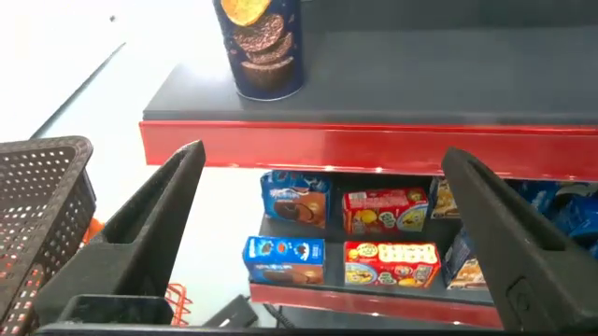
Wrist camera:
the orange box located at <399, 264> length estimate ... 139 mm
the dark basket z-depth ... 281 mm
